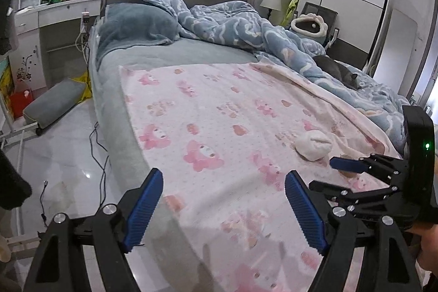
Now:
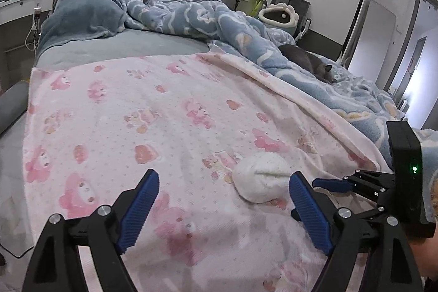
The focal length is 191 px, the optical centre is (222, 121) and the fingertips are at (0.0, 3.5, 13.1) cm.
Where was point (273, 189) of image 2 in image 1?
[320, 149]
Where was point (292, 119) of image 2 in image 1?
[328, 114]
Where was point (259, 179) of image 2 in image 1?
[313, 143]
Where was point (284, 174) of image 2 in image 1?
[327, 141]
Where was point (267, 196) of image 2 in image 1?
[317, 154]
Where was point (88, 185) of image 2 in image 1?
[208, 147]
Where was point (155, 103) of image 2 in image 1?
[235, 99]
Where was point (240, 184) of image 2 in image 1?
[301, 147]
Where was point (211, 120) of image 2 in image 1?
[274, 112]
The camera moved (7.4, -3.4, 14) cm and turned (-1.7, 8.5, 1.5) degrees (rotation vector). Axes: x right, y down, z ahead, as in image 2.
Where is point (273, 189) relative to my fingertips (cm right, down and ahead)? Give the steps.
In image 1: (320, 149)
Lens distortion: significant, but it mostly cancels in the depth
Corrected for the turn = (320, 149) rotated by (1.7, -8.5, -1.5) degrees = (287, 140)
Parallax in y = 140 - 189 = -49 px
Pixels from centre = 140 - 121 = 19 px
Depth = (focal length * move down - pixels from centre * move ahead) / parallax = (191 * (-3.4) - 19 * 14) / (-49) = (-649.4 - 266) / (-49) = -915.4 / (-49) = 18.7 cm
Right of the camera: about 5.3 cm
Down from the camera: about 7.2 cm
Offset = (right, down, depth) - fingertips = (5.3, 7.2, 18.7) - (0.0, 3.5, 13.1) = (5.3, 3.7, 5.6) cm
Would the fingertips close on that exact spot? no
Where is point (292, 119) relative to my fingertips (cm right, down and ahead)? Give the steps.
In image 1: (328, 114)
Lens distortion: too large to triangulate
Depth: about 30.9 cm
Right of the camera: about 11.9 cm
Down from the camera: about -0.3 cm
Offset = (right, down, depth) - fingertips = (11.9, -0.3, 30.9) - (0.0, 3.5, 13.1) = (11.9, -3.8, 17.8) cm
Would the fingertips close on that exact spot? no
